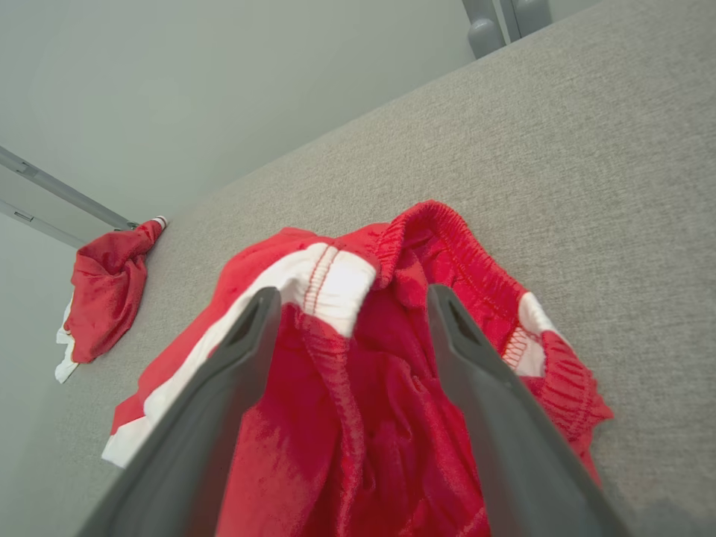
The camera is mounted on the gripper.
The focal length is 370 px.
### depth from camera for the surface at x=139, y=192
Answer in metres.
0.887 metres

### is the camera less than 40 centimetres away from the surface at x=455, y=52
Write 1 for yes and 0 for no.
0

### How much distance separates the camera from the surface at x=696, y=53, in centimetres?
18.6 centimetres

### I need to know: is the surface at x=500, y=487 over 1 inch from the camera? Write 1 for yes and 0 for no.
1

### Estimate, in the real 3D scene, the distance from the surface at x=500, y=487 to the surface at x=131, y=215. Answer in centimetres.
112.7 centimetres

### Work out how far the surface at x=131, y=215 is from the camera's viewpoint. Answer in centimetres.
97.0 centimetres

